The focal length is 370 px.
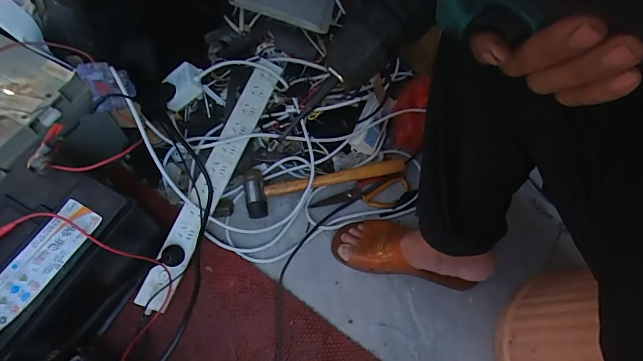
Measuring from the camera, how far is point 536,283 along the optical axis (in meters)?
0.655

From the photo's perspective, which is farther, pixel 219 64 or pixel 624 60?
pixel 219 64

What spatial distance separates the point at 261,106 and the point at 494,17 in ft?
1.806

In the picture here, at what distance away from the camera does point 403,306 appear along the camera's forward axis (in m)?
0.663

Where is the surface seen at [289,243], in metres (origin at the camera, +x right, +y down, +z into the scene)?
(-0.059, 0.118, 0.692)

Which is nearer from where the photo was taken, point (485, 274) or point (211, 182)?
point (485, 274)

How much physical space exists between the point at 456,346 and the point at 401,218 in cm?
24.3

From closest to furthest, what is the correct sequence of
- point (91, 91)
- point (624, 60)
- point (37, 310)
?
point (624, 60), point (37, 310), point (91, 91)

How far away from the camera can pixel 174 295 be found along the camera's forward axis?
622 mm

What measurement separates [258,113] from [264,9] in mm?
187

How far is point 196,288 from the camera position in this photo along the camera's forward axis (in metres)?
0.641

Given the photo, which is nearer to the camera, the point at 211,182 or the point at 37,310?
the point at 37,310

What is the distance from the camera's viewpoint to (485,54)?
21.9 centimetres

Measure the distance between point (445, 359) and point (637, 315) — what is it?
0.378m

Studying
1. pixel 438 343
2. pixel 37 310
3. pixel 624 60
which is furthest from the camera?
pixel 438 343

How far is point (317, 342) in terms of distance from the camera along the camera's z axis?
0.624 metres

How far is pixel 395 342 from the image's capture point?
63.6cm

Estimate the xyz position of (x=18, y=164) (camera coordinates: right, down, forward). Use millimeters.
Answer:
(-429, -22, 525)

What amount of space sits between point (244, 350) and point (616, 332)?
505mm

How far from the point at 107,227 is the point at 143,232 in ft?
0.397

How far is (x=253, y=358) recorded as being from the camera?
607 millimetres

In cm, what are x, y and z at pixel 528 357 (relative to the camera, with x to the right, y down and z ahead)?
(31.7, 27.1, 56.7)

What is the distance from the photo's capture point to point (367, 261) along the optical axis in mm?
648
